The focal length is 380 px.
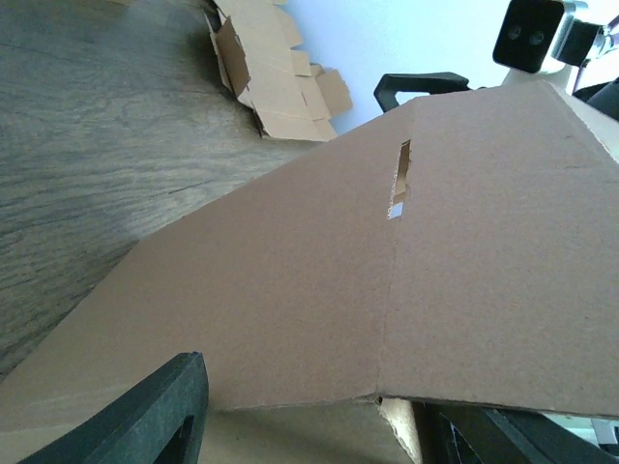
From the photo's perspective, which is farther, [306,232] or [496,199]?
[306,232]

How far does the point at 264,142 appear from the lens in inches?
22.03

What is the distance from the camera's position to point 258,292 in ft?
0.415

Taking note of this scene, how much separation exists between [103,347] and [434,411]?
0.505ft

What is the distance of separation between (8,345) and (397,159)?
10.31 inches

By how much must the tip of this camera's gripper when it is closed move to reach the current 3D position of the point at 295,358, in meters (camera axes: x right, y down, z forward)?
(-0.005, -0.006, -0.006)

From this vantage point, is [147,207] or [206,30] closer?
[147,207]

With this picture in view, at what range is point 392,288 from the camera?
3.58 inches

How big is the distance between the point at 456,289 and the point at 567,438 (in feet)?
0.106

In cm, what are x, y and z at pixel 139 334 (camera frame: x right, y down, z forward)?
(-7.4, 4.2, 15.9)

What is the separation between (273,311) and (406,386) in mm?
52

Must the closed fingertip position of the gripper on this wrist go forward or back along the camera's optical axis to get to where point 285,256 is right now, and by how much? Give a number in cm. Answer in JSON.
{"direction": "forward", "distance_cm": 4.2}

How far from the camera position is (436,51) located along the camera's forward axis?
2.218 feet

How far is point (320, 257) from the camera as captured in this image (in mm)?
121

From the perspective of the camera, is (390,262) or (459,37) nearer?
(390,262)

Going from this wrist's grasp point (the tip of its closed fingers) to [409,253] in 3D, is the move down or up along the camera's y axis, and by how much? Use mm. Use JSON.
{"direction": "up", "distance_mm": 30}

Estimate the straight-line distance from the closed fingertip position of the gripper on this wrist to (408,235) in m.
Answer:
0.044

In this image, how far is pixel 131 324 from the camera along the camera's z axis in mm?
177

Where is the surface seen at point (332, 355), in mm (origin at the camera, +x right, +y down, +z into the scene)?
(4, 26, 83)

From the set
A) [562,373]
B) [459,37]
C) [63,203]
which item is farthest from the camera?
[459,37]

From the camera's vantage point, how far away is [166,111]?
411mm

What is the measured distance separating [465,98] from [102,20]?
1.235 feet

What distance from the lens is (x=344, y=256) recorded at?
0.114 meters

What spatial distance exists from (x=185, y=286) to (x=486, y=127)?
14.1 centimetres

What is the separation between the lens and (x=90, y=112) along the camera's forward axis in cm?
33.2

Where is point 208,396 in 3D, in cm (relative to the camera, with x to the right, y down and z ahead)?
(-2.7, 4.2, 9.7)

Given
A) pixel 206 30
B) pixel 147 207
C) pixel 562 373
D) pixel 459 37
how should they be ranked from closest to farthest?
pixel 562 373
pixel 147 207
pixel 206 30
pixel 459 37
